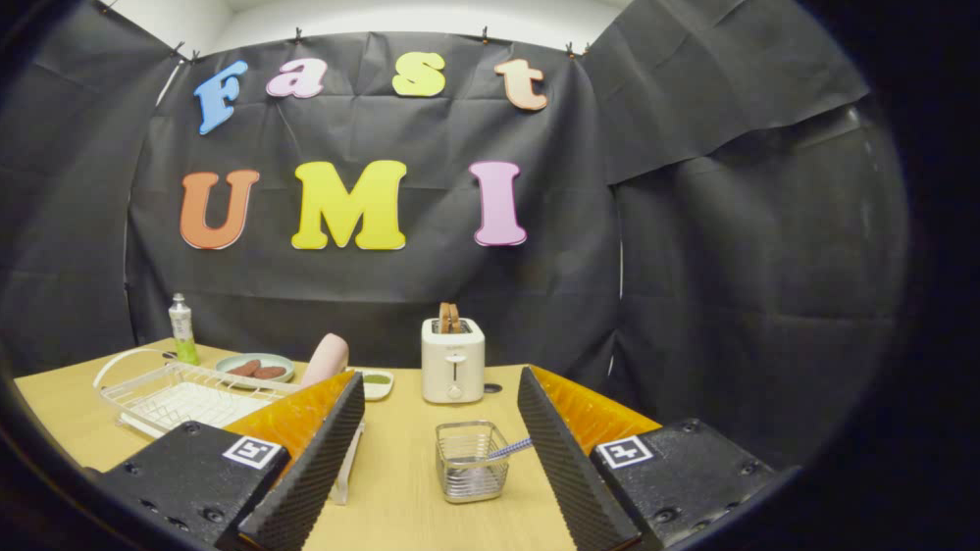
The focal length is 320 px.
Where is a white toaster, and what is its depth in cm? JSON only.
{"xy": [451, 368], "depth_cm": 55.2}
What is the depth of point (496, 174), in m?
0.95
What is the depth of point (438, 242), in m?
0.92
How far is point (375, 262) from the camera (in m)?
0.89
